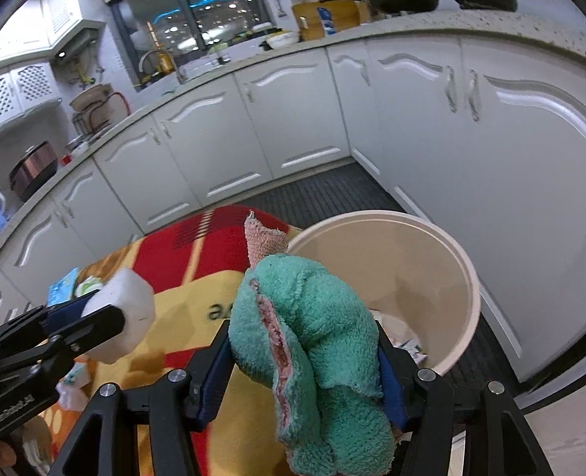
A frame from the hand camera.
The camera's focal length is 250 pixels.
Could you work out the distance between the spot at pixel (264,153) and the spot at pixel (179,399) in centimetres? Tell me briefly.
About 134.9 cm, straight-line.
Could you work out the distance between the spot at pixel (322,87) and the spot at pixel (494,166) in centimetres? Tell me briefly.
About 100.3 cm, straight-line.
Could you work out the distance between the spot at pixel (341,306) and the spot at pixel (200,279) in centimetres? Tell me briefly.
About 20.0 cm, straight-line.
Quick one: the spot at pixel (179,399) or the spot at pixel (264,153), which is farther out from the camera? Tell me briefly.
The spot at pixel (264,153) is deeper.
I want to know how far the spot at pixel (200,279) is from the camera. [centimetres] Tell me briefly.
25.4 cm or so.
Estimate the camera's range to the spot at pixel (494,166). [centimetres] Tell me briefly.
About 36.0 cm from the camera.
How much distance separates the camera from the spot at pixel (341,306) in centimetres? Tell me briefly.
Looks like 9.3 cm.
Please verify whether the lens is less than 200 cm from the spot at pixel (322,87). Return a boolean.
true
